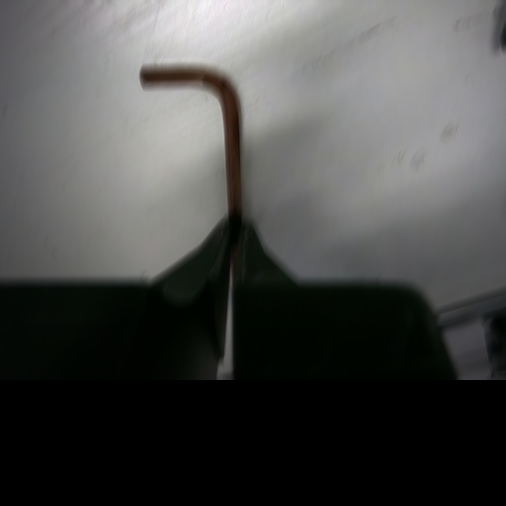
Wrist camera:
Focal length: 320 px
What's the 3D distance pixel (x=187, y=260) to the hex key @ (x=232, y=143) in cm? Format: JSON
{"estimate_cm": 5.1}
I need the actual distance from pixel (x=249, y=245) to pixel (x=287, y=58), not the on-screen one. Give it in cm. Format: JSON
{"estimate_cm": 6.6}
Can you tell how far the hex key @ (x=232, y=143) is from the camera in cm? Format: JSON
{"estimate_cm": 12.5}
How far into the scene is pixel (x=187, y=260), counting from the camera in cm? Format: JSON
{"estimate_cm": 9.6}
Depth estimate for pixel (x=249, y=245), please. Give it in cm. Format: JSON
{"estimate_cm": 11.1}
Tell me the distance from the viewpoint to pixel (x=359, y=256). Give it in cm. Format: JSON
{"estimate_cm": 15.5}
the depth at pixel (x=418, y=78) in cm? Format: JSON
{"estimate_cm": 11.4}
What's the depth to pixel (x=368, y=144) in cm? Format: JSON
{"estimate_cm": 12.6}
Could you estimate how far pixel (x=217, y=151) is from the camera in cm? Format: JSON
{"estimate_cm": 12.7}
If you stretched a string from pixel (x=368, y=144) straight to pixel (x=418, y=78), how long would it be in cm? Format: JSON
{"estimate_cm": 2.9}
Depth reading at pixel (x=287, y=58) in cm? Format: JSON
{"estimate_cm": 11.0}
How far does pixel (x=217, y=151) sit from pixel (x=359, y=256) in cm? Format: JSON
{"estimate_cm": 8.7}
